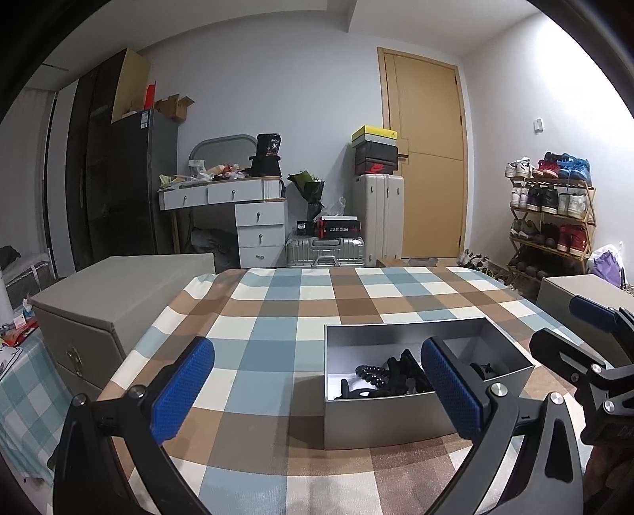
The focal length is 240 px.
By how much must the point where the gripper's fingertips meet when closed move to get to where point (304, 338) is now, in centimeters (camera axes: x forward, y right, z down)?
(18.6, -1.7, 5.5)

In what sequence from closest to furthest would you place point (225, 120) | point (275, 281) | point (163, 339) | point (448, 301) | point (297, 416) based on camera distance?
point (297, 416), point (163, 339), point (448, 301), point (275, 281), point (225, 120)

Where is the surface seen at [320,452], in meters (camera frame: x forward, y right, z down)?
(0.154, 0.002, 0.143)

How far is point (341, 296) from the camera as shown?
17.55 inches

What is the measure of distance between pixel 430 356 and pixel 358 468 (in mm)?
119

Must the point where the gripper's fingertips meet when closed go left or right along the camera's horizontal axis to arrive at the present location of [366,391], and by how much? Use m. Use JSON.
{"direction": "right", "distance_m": 0.042}

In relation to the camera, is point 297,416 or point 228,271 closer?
point 297,416

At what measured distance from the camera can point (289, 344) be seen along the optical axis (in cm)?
30.2

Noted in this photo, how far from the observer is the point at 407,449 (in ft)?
0.49

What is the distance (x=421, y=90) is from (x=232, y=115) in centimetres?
178.6

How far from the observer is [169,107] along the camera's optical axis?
4.929 feet

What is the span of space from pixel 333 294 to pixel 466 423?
15.66 inches

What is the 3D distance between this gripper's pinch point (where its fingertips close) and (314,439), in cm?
11.0

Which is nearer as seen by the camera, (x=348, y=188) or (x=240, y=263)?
(x=240, y=263)

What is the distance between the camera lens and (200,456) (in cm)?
13.6

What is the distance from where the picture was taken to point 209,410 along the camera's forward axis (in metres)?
0.19

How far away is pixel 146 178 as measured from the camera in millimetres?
1400

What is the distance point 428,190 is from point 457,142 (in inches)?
25.20

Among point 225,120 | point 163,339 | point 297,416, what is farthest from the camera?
point 225,120

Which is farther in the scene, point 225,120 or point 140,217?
point 225,120

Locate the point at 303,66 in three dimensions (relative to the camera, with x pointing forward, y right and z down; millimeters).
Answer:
(1622, -125, -1837)

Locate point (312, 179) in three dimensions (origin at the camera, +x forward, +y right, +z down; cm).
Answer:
(173.2, -4.1, -68.3)

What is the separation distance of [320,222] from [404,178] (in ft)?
3.68

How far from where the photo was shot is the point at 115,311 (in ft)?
0.87

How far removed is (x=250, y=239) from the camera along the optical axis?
1.65 meters

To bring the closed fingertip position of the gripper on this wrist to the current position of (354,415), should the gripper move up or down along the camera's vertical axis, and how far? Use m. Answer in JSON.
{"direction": "down", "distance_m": 0.061}

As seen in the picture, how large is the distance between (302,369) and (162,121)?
2171 mm
